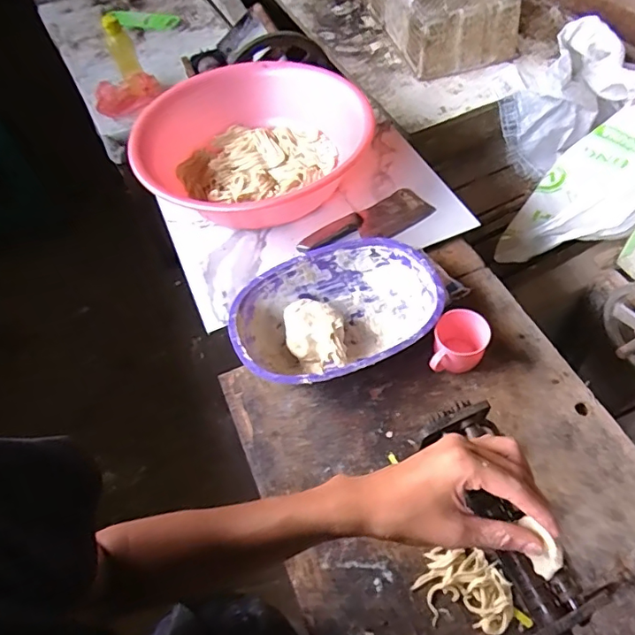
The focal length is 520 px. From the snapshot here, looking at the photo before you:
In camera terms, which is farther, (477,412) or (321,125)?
(321,125)

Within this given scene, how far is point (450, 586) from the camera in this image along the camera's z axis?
57.8 centimetres

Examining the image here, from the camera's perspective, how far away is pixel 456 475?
347 mm

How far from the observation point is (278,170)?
1005 millimetres

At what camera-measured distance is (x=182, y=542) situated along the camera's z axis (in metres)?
0.407

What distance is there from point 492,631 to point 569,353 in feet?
2.526

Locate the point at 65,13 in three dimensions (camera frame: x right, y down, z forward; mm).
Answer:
(-914, -1108, 2007)

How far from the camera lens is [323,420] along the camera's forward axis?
722 mm

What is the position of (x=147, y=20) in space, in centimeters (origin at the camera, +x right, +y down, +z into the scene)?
(-59.0, -104.0, 190.1)

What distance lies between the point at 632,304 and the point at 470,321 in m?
0.491

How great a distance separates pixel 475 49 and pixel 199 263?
3.915 feet

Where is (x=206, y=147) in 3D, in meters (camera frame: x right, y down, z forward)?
(-0.215, -0.334, 1.050)

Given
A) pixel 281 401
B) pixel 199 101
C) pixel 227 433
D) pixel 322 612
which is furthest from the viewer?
pixel 227 433

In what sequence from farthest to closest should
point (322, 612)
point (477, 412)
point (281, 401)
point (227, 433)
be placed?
point (227, 433) → point (281, 401) → point (322, 612) → point (477, 412)

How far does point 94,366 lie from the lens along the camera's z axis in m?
1.910

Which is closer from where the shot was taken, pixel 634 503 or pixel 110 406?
pixel 634 503

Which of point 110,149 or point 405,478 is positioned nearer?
point 405,478

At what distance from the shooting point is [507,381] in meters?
0.727

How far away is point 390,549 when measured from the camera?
61.3cm

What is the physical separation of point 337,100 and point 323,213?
263 millimetres

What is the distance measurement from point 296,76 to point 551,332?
0.786m

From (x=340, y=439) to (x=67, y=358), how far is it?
1.515 meters

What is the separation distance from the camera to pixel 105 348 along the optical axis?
6.320ft
